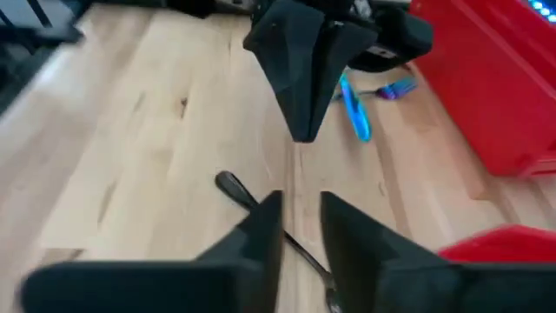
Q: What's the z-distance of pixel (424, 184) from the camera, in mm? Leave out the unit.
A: 295
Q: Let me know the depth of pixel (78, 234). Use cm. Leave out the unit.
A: 23.4
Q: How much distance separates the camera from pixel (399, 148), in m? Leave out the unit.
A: 0.323
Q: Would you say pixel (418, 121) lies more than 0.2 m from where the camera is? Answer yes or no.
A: Yes
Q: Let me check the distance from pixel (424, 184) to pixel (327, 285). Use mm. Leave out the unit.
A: 152
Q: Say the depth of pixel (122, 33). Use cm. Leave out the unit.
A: 40.8
